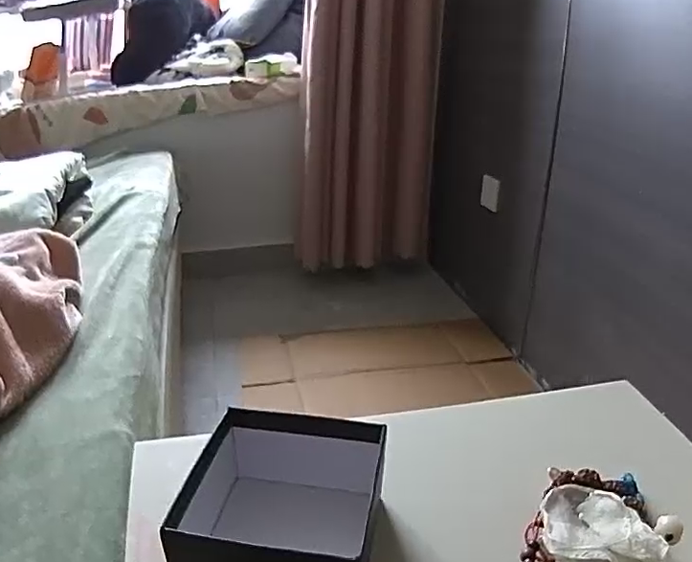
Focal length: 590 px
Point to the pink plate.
Can't see any pink plate
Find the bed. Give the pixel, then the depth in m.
(69, 466), 0.39 metres
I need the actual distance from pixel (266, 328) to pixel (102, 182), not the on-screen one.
0.58 metres
